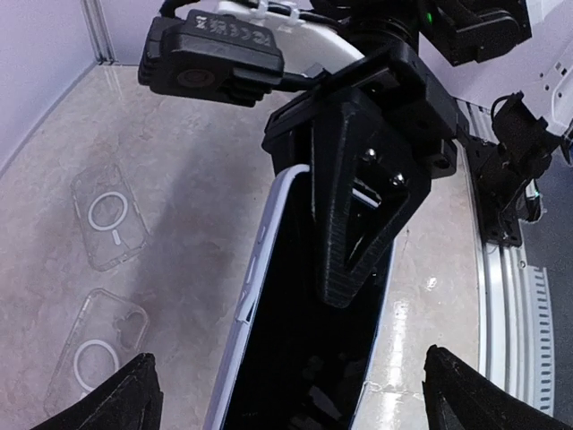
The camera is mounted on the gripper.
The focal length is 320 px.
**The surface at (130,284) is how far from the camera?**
30.0 centimetres

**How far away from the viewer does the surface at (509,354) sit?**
27.6 centimetres

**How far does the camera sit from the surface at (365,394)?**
25.8 centimetres

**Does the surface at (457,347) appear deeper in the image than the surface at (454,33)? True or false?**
True

